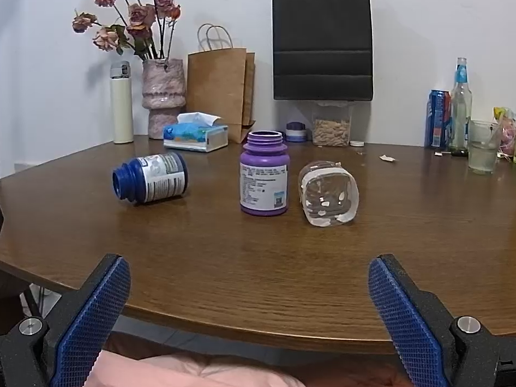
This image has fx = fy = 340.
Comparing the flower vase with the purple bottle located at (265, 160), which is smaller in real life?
The purple bottle.
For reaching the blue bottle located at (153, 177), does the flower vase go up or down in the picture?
Down.
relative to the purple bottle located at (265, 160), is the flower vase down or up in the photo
Up.
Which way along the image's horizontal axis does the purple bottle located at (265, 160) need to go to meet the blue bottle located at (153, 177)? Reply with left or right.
Left.
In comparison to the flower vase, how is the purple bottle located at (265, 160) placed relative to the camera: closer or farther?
Closer.
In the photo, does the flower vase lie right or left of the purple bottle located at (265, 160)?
Left.
